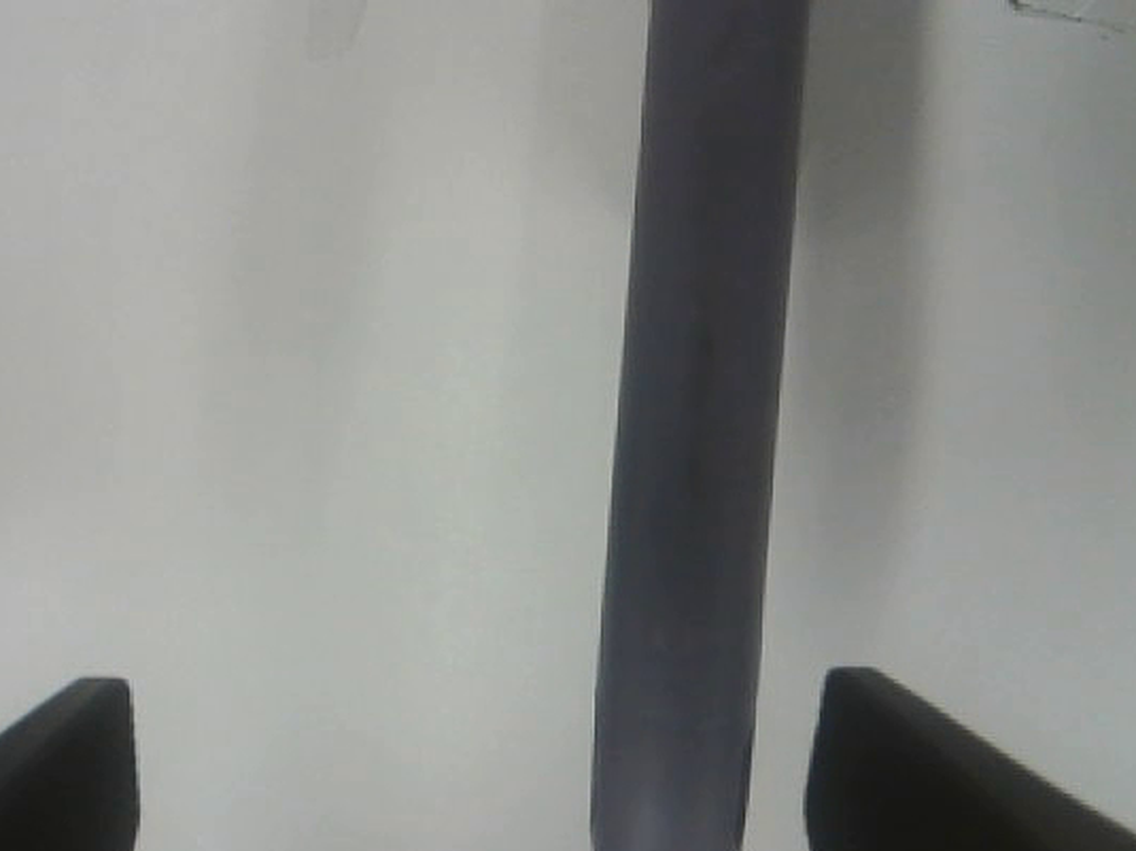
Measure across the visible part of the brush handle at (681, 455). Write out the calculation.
Actual size: about 2.6 cm
Endpoints: (617, 451), (772, 463)
Size in pixels = sqrt((772 - 617)^2 + (463 - 451)^2) = 155 px
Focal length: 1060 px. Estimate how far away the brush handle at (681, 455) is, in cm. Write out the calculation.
Depth = focal length * actual size / size in pixels = 1060 * 2.6 / 155 = 17.8 cm
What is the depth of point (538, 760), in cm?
33.5
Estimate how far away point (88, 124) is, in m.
0.341
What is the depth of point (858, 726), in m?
0.108
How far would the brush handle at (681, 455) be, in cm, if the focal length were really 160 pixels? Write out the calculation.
Depth = focal length * actual size / size in pixels = 160 * 2.6 / 155 = 2.7 cm
